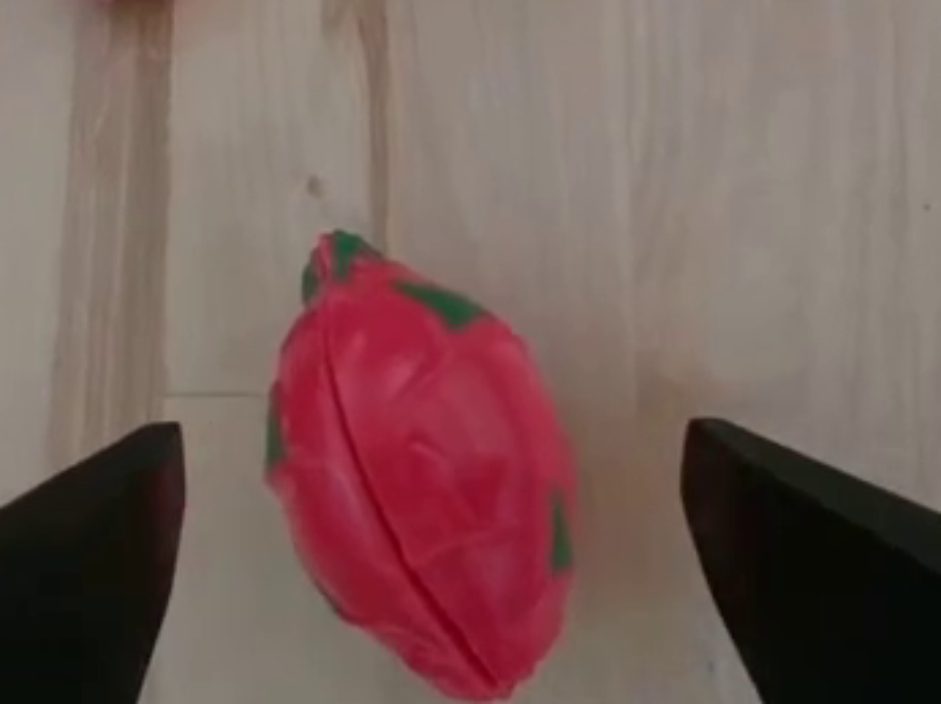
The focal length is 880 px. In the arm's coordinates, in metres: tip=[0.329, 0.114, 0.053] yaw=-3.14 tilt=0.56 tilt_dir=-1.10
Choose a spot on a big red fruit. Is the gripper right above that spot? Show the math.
Big red fruit: at (425, 482)
Spot straight below the gripper: (450, 451)
Gap right in the image: about -0.003 m
Gap up in the image: about -0.005 m
Image right, in the arm's axes = (cos(yaw), sin(yaw)) = (cos(-3.14), sin(-3.14)) = (-1.000, -0.002)
Image up, in the arm's axes = (-sin(yaw), cos(yaw)) = (0.002, -1.000)
Move = gap right * image right + gap up * image up = -0.003 * (-1.000, -0.002) + (-0.005) * (0.002, -1.000) = (0.003, 0.005) m
New position = tip + move = (0.329, 0.114) + (0.003, 0.005) = (0.332, 0.119) m
Distance to move = sqrt(0.003^2 + 0.005^2) = 0.006 m
Lined up (within 0.02 m)? 0.006 < 0.02, so yes
